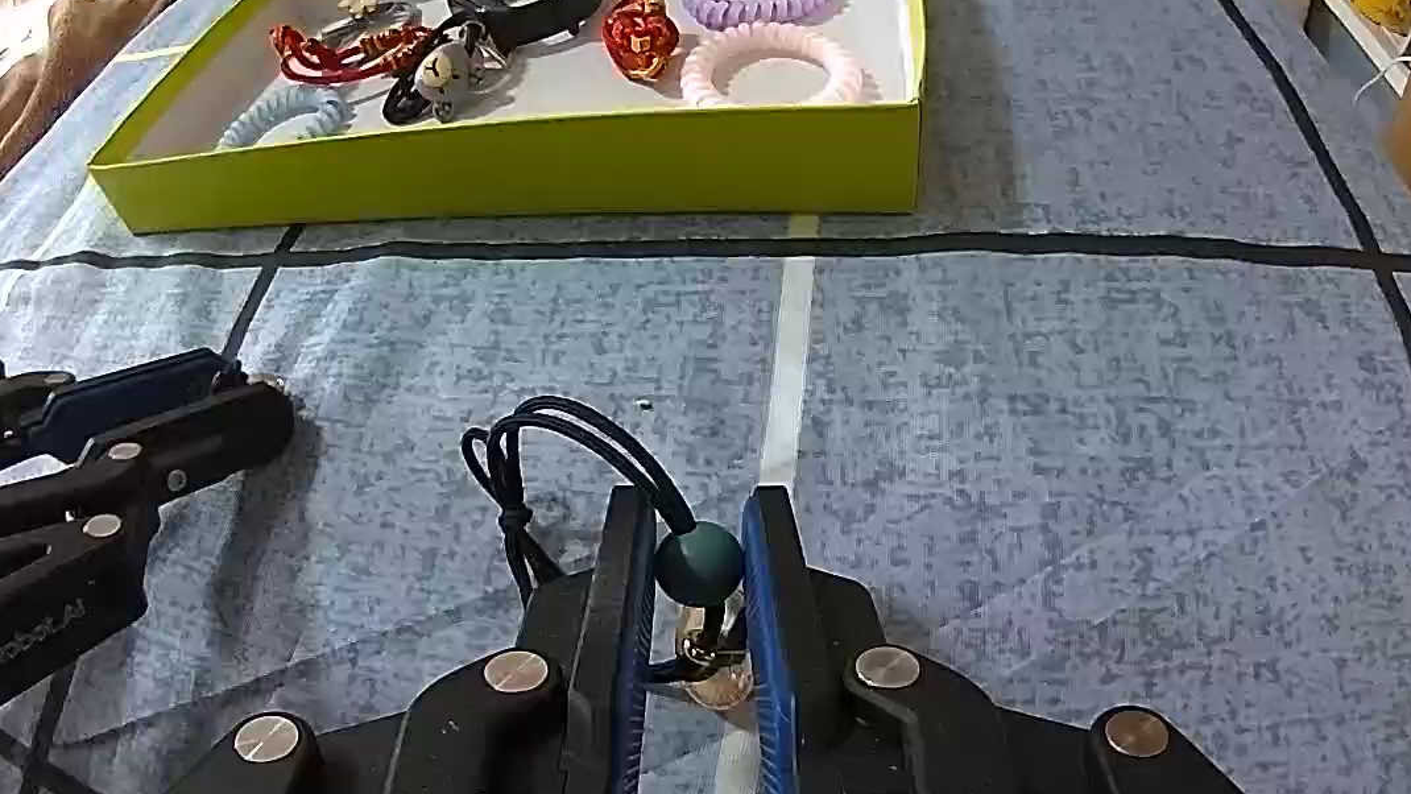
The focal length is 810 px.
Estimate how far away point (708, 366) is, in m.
0.17
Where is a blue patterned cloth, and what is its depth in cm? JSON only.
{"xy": [1146, 416], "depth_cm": 14.5}
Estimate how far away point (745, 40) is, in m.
0.24
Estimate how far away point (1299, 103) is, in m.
0.20
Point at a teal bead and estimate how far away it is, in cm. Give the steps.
Position in the image: (699, 565)
Opposite edges: (698, 521), (698, 606)
Apparent size = 606 - 521 = 85 px
Physical size ≈ 1.3 cm
Depth = focal length * physical size / apparent size = 810 * 1.3 / 85 = 12.4 cm
